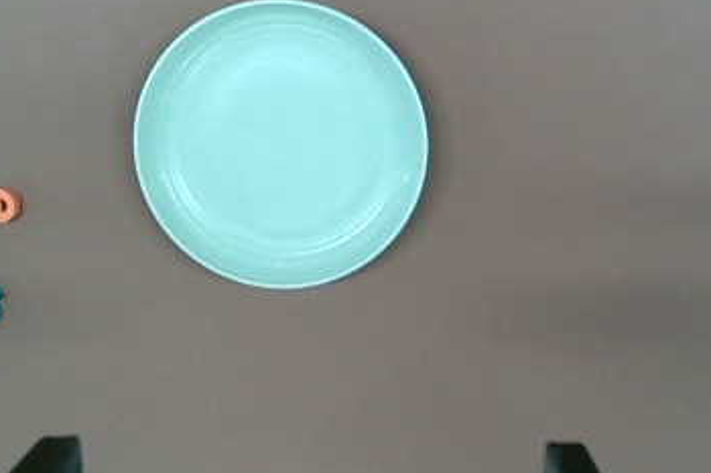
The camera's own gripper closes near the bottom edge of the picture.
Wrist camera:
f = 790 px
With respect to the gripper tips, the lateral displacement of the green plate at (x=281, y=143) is 4.9 centimeters left.
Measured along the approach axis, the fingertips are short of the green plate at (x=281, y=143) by 39.3 centimeters.
